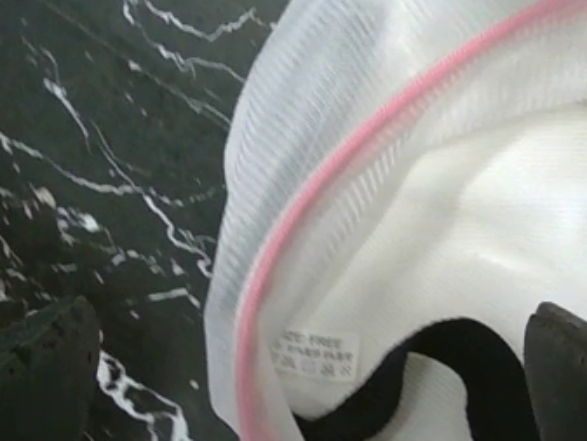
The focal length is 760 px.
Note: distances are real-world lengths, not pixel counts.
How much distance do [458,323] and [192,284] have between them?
0.137 meters

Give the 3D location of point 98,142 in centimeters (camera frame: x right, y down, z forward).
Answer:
(-7.9, -3.2, 31.1)

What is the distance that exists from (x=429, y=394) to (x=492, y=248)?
4.4 cm

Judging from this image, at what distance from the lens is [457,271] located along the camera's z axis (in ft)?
0.679

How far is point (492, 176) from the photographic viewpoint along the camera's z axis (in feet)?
0.663

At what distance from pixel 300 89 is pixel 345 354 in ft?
0.242

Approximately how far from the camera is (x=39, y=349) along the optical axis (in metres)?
0.117

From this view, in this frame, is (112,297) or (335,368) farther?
(112,297)

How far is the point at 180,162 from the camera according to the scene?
0.305 metres

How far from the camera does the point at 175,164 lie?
0.306 metres

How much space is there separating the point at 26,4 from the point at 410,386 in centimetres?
21.5

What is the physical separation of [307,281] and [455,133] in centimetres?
5.6

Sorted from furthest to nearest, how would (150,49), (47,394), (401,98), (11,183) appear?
(11,183), (150,49), (401,98), (47,394)

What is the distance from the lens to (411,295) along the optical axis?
209 mm

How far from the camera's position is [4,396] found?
10.5cm

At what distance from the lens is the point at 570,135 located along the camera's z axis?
19.8cm

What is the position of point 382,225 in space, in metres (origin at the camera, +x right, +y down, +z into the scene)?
(0.025, 0.001, 0.207)

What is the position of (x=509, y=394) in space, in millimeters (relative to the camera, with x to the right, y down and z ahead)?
(59, 47, 201)

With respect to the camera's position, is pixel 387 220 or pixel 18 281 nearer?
pixel 387 220

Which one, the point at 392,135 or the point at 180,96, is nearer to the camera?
the point at 392,135

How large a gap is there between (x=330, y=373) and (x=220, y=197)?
4.57 inches

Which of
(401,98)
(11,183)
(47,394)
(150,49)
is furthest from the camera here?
(11,183)

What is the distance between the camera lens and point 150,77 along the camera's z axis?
30.0 cm
